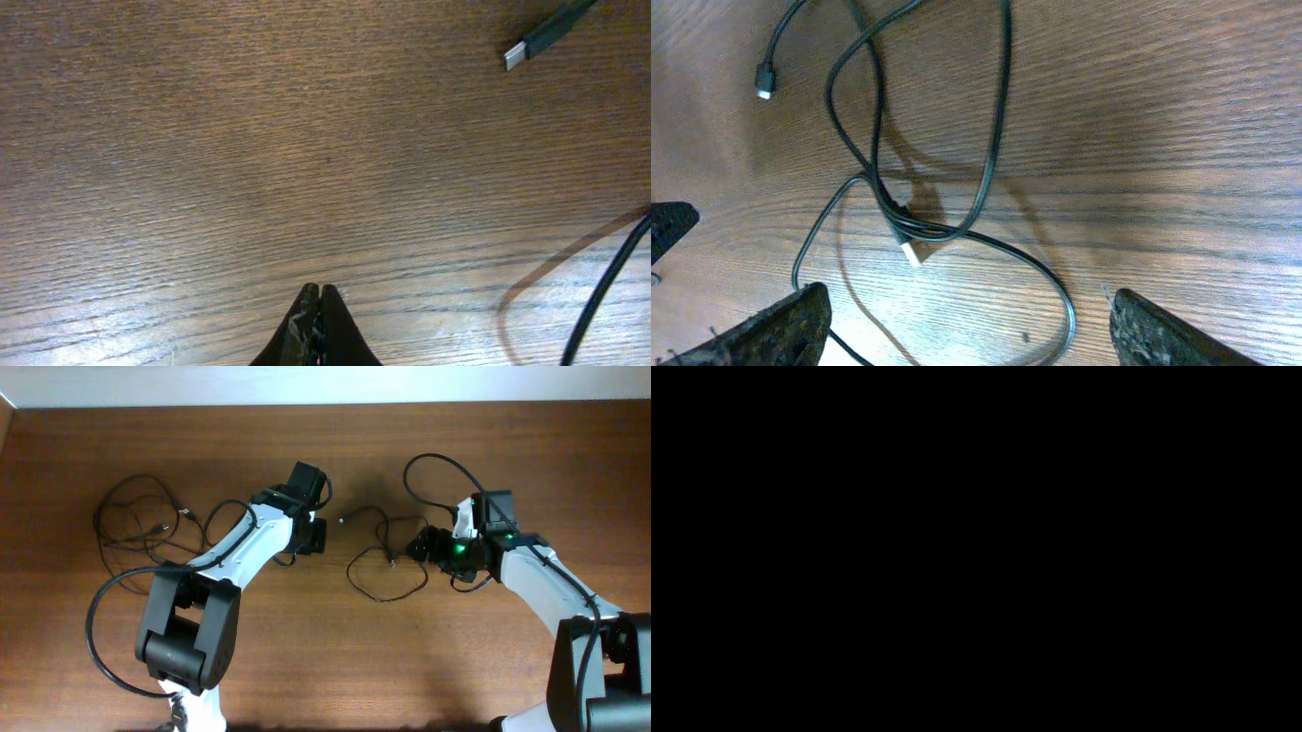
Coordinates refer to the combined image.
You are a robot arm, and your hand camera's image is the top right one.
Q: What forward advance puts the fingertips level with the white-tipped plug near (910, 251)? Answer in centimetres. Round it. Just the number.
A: 6
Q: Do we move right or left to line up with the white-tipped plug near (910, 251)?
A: left
